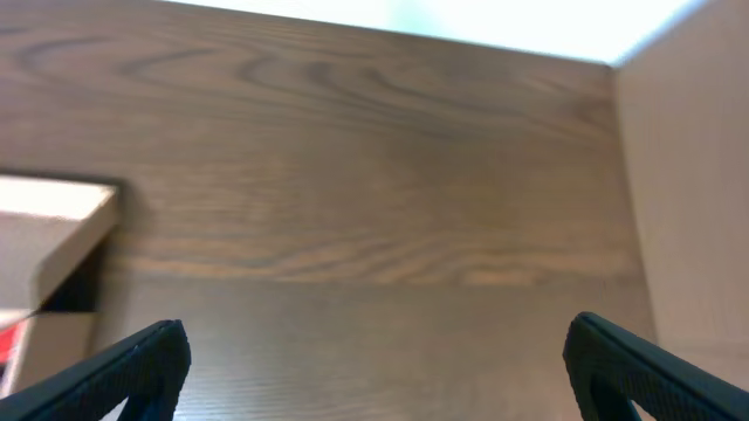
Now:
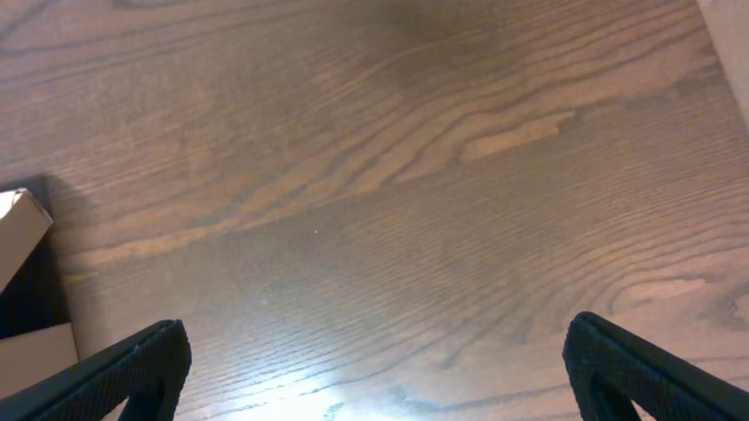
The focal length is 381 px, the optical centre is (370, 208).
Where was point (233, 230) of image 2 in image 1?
[268, 279]
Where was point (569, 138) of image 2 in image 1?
[538, 291]
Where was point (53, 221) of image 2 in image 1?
[120, 222]
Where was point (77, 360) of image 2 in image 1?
[85, 351]
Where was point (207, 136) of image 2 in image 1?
[274, 197]
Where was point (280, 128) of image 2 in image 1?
[332, 211]
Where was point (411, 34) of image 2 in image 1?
[448, 177]
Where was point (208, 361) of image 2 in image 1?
[205, 387]
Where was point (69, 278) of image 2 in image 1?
[111, 275]
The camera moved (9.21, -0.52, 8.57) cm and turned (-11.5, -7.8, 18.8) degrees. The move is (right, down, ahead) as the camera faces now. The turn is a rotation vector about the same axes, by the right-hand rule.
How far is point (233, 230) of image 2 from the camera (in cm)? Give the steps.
In image 1: (268, 279)
Lens distortion: small
Corrected for the turn = (268, 279) rotated by (11.5, 7.8, -18.8) degrees = (338, 222)
Disparity in x = 338 - 233 = 105 px
Pixels from centre = 338 - 370 = -32 px
Depth = (focal length * move right - pixels from centre * move ahead) / disparity = (381 * 9.21 - (-32) * 8.57) / 105 = (3509.01 - (-274.24)) / 105 = 3783.25 / 105 = 36.0 cm
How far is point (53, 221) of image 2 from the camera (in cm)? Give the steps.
In image 1: (120, 222)
Lens distortion: small
Corrected for the turn = (120, 222) rotated by (11.5, 7.8, -18.8) degrees = (193, 214)
Disparity in x = 193 - 53 = 140 px
Pixels from centre = 193 - 370 = -177 px
Depth = (focal length * move right - pixels from centre * move ahead) / disparity = (381 * 9.21 - (-177) * 8.57) / 140 = (3509.01 - (-1516.89)) / 140 = 5025.9 / 140 = 35.9 cm
